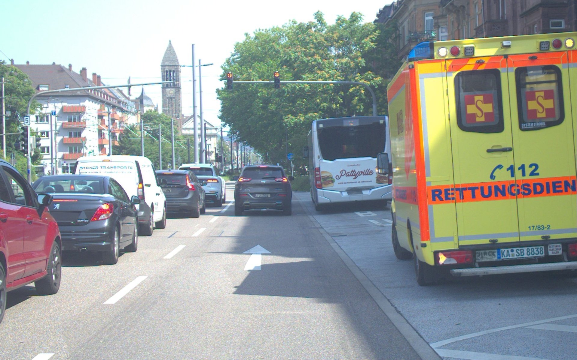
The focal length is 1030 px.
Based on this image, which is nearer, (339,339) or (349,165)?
(339,339)

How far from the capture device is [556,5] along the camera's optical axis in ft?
141

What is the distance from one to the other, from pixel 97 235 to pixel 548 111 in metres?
7.26

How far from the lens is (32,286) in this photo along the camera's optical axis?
34.7ft

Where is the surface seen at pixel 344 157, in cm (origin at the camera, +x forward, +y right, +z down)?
(3242, 183, -59)

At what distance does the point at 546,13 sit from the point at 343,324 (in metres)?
37.0

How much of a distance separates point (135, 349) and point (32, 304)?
319 centimetres

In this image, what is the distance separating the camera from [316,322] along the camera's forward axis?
9.87 metres

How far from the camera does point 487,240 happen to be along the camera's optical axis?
36.1ft

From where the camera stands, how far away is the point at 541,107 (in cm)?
1103

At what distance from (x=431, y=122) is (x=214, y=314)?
3.07 m

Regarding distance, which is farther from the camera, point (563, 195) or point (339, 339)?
point (563, 195)

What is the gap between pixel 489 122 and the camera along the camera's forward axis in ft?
36.3

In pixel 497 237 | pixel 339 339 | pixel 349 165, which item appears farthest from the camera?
pixel 349 165

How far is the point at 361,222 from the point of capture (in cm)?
2730

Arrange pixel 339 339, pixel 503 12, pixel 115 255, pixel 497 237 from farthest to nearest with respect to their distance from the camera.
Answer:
pixel 503 12
pixel 115 255
pixel 497 237
pixel 339 339

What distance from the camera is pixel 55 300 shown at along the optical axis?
1156cm

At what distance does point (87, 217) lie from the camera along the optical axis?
1547 centimetres

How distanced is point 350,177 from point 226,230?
8.27 meters

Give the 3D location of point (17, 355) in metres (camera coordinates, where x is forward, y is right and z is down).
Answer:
(8.05, -2.10, 1.40)

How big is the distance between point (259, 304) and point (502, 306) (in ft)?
8.45

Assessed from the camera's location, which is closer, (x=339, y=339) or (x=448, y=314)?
(x=339, y=339)

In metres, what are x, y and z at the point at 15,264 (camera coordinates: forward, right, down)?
(9.94, -2.62, 0.85)
